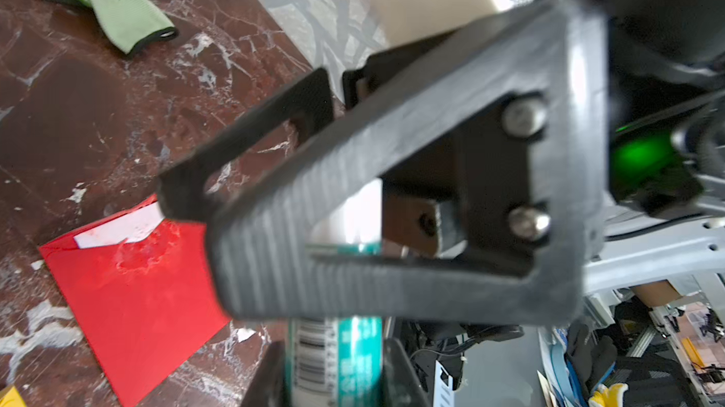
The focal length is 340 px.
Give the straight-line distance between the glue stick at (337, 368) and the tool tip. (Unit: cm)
3.4
